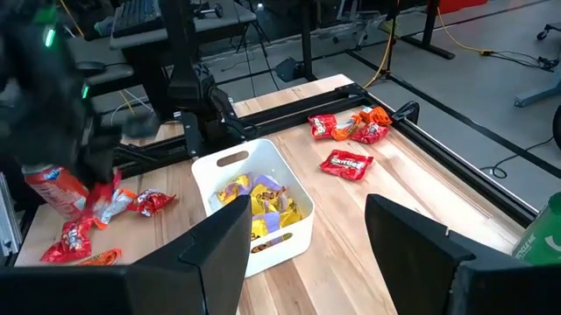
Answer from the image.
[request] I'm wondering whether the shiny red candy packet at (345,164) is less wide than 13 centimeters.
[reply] Yes.
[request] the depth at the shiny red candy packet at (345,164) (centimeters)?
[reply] 52.8 centimeters, roughly.
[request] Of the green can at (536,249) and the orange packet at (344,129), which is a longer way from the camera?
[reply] The orange packet, it's more distant.
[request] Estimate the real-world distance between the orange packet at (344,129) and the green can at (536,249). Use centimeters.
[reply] 36.5 centimeters or so.
